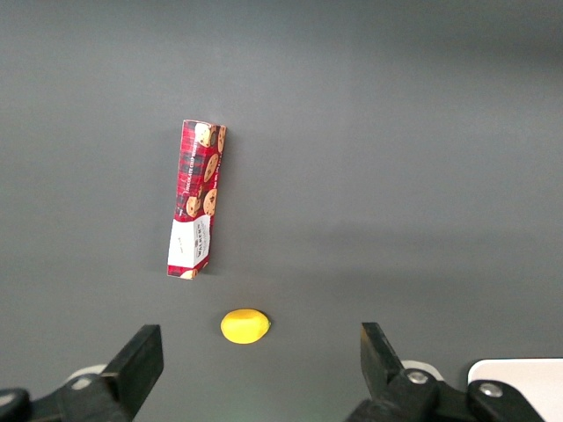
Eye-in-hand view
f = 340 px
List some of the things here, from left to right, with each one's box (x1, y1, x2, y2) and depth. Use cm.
red cookie box: [167, 120, 226, 279]; 46.2 cm
yellow lemon: [221, 309, 271, 344]; 56.2 cm

